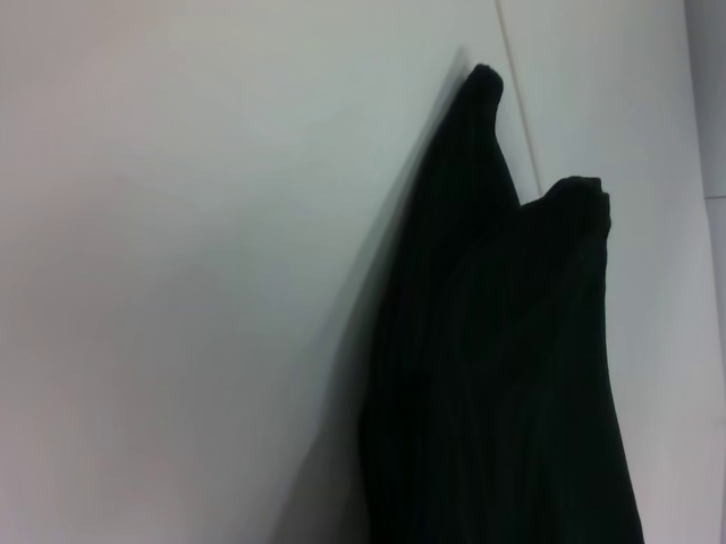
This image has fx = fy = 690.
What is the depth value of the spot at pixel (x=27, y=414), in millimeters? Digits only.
104
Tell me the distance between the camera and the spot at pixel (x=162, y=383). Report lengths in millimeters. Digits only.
126
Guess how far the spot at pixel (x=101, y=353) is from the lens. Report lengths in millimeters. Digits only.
115
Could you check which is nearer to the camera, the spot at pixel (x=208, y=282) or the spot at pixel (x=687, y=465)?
spot at pixel (x=208, y=282)
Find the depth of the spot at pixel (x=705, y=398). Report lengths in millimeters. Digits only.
797
